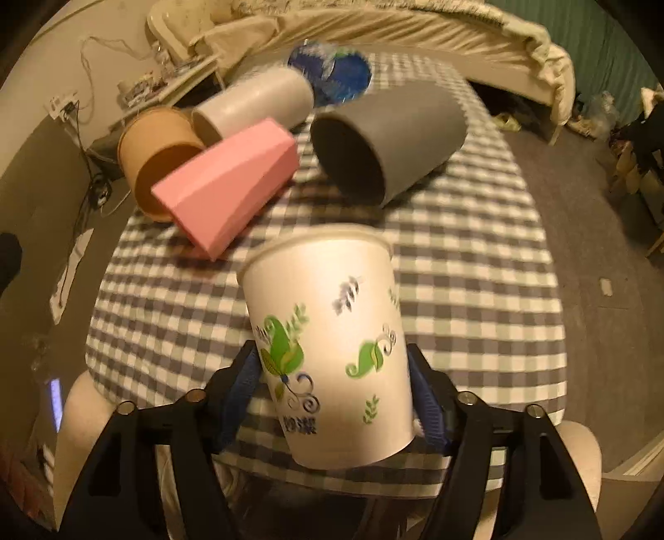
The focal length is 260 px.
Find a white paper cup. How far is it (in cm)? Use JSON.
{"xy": [319, 289], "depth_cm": 8.0}
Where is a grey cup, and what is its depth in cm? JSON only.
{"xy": [379, 143], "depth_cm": 11.6}
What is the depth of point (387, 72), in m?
0.28
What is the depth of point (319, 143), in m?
0.16
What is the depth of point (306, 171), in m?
0.20
